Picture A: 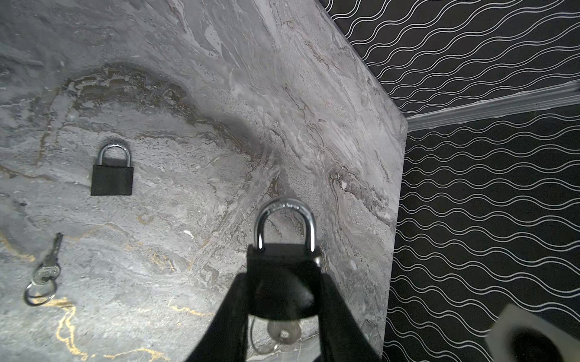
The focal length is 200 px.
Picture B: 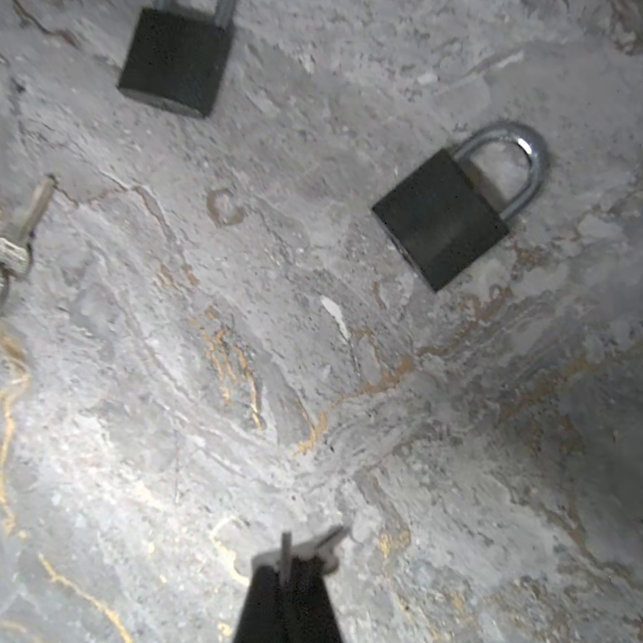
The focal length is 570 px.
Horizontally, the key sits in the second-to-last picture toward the left.
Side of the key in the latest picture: left.
